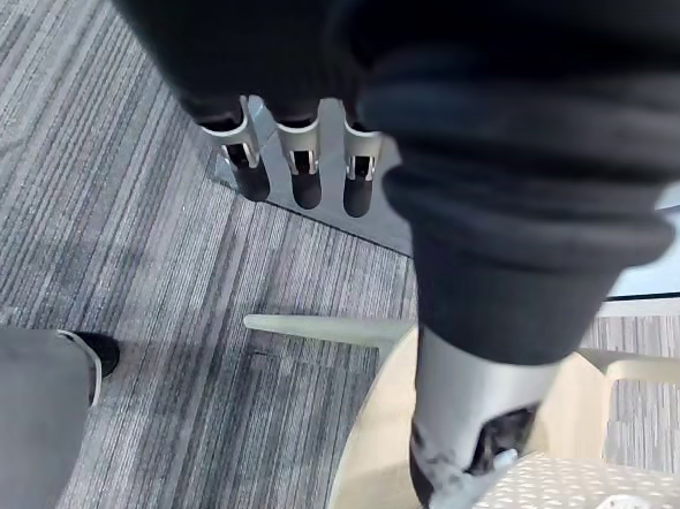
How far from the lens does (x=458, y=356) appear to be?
0.07 m

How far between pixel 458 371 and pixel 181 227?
55.3 cm

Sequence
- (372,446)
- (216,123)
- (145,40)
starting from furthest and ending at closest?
(372,446)
(216,123)
(145,40)

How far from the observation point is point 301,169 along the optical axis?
16.2 centimetres

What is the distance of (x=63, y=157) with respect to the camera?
49.0cm

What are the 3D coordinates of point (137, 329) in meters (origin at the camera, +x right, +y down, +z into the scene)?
(-0.285, 0.107, 0.498)

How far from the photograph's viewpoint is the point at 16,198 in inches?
18.07

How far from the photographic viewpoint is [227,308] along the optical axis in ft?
1.84

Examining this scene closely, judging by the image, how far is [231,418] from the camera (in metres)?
0.54

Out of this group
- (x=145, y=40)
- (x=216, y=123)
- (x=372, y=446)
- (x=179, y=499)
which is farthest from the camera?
(x=179, y=499)

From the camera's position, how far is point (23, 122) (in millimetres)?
475

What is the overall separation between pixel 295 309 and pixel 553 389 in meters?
0.41

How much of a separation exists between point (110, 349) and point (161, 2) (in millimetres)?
524

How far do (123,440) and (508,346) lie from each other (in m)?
0.57

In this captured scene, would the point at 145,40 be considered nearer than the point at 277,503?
Yes

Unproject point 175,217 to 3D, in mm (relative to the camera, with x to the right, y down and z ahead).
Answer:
(-252, -57, 546)

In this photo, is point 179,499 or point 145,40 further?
point 179,499

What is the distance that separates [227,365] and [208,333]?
6.0 cm

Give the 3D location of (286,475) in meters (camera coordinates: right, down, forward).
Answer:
(-0.088, 0.363, 0.565)

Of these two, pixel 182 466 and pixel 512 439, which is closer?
pixel 512 439

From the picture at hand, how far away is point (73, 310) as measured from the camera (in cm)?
46.8

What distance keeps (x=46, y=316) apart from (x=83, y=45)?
387mm

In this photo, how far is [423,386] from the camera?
7.7 centimetres
